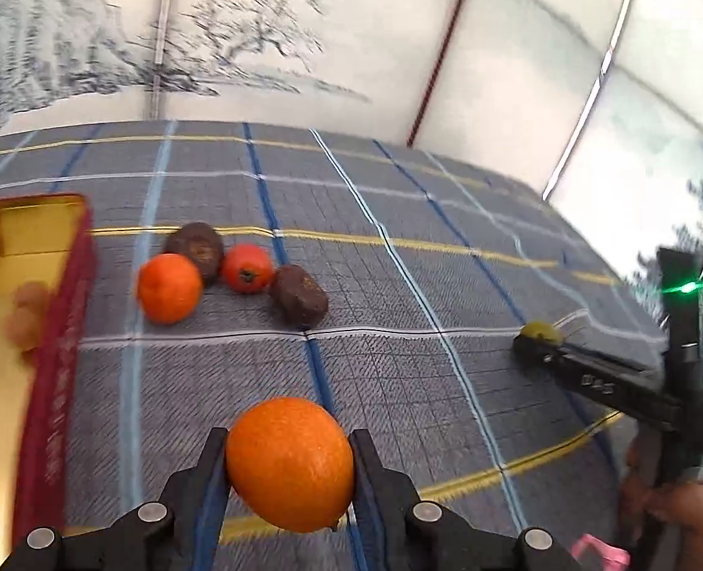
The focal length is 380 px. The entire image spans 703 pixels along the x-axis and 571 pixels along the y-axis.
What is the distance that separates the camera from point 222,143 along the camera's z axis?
16.92 inches

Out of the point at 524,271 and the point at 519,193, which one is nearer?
the point at 524,271

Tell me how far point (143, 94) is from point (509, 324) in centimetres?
63.3

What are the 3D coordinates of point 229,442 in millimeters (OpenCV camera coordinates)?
(-33, 43, 95)

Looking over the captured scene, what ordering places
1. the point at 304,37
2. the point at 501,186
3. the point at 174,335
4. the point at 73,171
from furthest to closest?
the point at 501,186, the point at 304,37, the point at 73,171, the point at 174,335

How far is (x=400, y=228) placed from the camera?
0.379 m

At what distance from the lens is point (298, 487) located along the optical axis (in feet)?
0.277

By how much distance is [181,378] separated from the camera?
17.9cm

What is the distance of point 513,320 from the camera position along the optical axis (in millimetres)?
321

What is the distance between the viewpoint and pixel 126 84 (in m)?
0.496

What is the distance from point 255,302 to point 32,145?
400mm

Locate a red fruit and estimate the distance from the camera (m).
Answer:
(248,268), 0.226 m

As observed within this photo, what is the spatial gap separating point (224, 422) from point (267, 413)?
0.286 ft

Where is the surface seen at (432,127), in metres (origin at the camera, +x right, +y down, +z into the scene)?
(0.176, -0.331, 0.739)

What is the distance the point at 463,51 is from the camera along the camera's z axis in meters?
0.639

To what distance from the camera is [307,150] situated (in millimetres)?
481

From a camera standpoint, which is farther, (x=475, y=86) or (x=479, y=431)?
(x=475, y=86)

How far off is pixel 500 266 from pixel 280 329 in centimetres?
26.7
